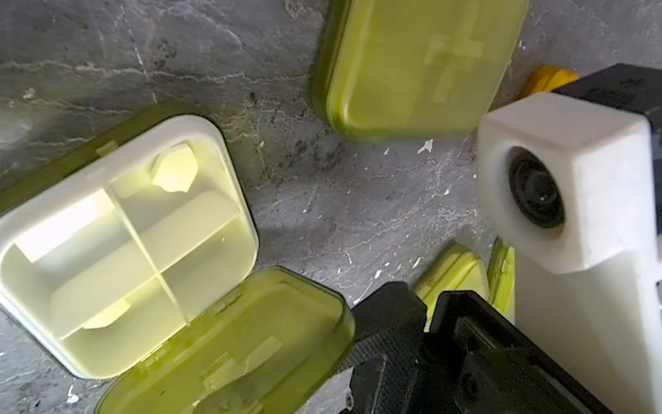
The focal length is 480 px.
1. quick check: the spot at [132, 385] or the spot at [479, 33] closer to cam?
The nearer one is the spot at [132, 385].
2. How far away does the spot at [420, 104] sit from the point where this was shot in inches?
It's about 7 inches away.
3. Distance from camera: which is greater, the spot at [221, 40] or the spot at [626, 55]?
The spot at [626, 55].
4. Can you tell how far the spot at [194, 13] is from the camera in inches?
I'd say 5 inches.
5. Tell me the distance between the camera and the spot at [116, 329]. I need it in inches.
Around 5 inches.
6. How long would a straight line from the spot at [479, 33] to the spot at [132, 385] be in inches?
Roughly 6 inches in a straight line.
